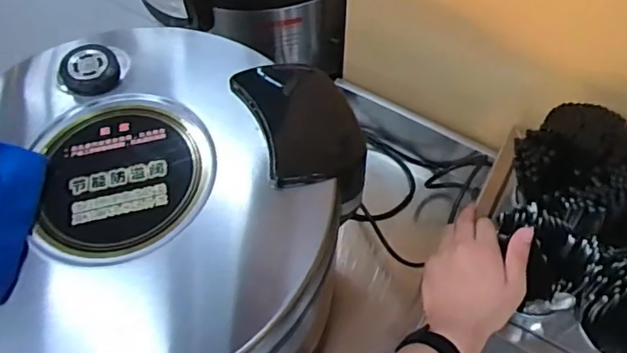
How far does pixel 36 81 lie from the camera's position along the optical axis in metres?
0.961

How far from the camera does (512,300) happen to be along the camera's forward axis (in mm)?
575

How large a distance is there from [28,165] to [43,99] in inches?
22.12

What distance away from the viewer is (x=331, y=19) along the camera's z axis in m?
0.880

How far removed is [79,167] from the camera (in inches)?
21.71

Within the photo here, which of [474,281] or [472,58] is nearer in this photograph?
[474,281]

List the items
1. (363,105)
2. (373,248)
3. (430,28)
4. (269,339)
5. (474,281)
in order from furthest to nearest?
1. (363,105)
2. (373,248)
3. (430,28)
4. (474,281)
5. (269,339)

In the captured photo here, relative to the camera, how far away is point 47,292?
66.0 cm

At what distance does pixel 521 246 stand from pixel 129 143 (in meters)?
0.422

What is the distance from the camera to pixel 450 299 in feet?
1.908

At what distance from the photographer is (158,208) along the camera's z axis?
21.40 inches

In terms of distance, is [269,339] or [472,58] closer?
[269,339]

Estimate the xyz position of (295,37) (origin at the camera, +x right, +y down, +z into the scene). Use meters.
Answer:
(-0.032, -0.243, 0.962)

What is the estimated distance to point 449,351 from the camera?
551mm

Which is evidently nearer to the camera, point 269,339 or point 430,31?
point 269,339

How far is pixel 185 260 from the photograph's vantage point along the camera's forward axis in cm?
83.4

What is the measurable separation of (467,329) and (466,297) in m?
0.031

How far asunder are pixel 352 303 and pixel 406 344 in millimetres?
330

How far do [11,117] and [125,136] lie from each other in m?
0.427

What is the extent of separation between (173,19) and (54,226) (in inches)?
19.45

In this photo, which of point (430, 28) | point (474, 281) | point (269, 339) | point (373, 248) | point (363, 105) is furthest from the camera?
point (363, 105)

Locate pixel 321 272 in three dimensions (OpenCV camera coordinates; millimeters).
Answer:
(9, 94, 556)

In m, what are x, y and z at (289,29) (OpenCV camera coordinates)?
(-0.042, -0.252, 0.947)
